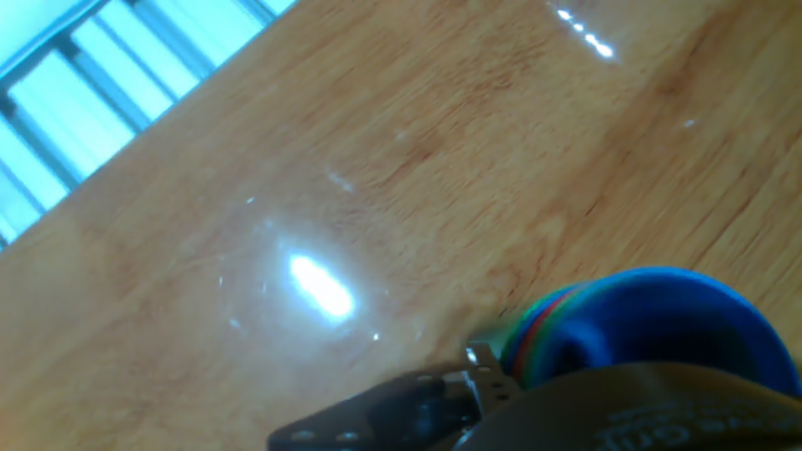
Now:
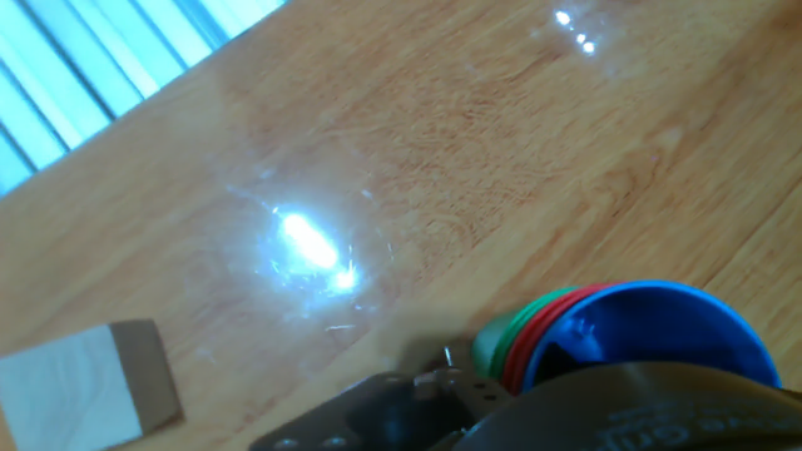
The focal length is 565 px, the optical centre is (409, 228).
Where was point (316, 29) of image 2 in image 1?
[173, 156]
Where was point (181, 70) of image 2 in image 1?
[38, 215]
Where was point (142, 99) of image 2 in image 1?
[4, 249]
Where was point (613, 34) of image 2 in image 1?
[485, 125]
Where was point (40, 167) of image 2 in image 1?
out of view
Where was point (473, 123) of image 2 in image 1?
[342, 235]
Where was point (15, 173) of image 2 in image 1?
out of view
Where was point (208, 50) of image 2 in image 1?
[65, 192]
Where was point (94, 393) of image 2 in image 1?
out of view
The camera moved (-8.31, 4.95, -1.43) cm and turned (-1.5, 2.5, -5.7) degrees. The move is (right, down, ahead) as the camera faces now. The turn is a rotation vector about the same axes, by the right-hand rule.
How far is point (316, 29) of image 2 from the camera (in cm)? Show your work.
Same point in image 1: (173, 156)
Lens distortion: small
Corrected for the turn = (173, 156) rotated by (1.5, -2.5, 5.7) degrees = (152, 114)
Disparity in x = 152 - 316 = -164 px
Pixels from centre = 152 - 409 = -257 px
Depth = (focal length · move right - pixels from centre · move ahead) / disparity = (565 · (-8.31) - (-257) · (-1.43)) / (-164) = (-4695.15 - 367.51) / (-164) = -5062.66 / (-164) = 30.9 cm
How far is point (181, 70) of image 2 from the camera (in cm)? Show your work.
Same point in image 1: (38, 215)
Lens distortion: small
Corrected for the turn = (38, 215) rotated by (1.5, -2.5, 5.7) degrees = (5, 160)
Disparity in x = 5 - 181 = -176 px
Pixels from centre = 5 - 409 = -404 px
Depth = (focal length · move right - pixels from centre · move ahead) / disparity = (565 · (-8.31) - (-404) · (-1.43)) / (-176) = (-4695.15 - 577.72) / (-176) = -5272.87 / (-176) = 30.0 cm
